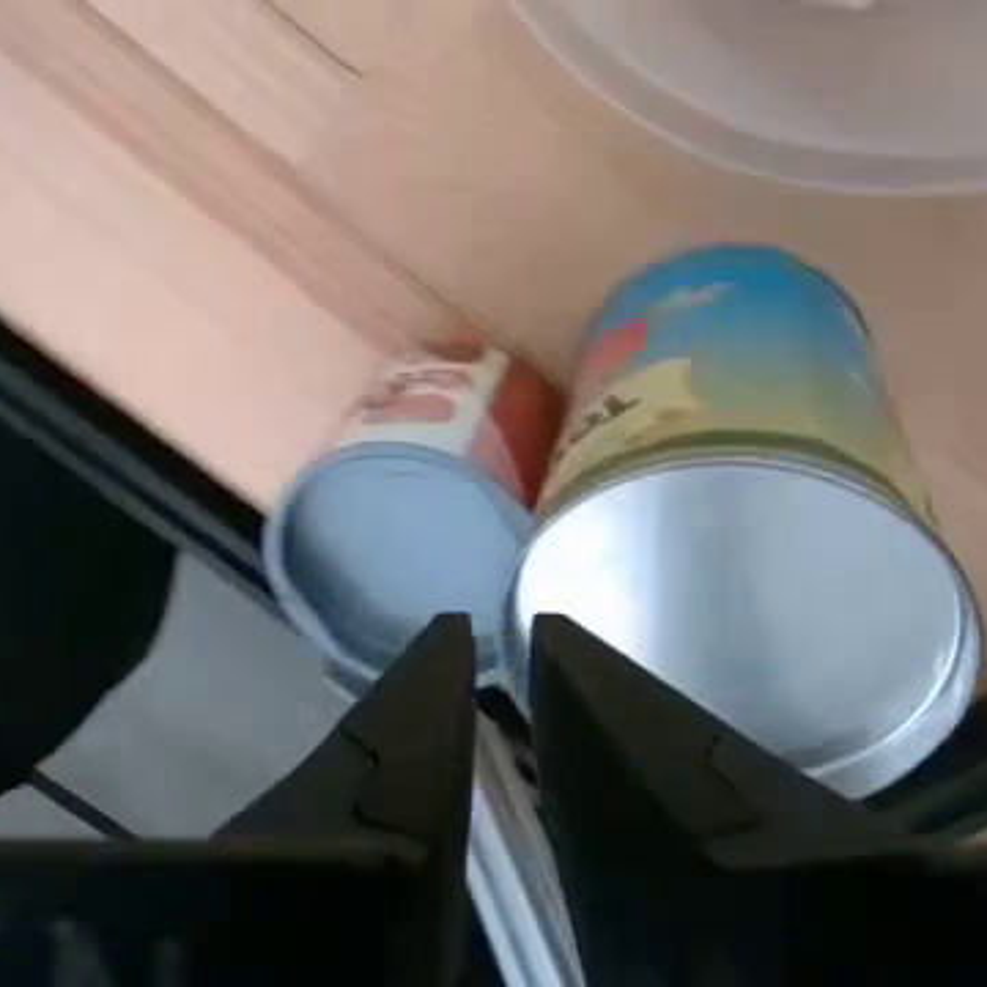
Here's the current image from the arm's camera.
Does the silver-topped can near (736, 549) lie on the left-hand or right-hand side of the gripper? Right.
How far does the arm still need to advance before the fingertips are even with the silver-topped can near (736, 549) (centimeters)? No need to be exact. 1 centimeter.
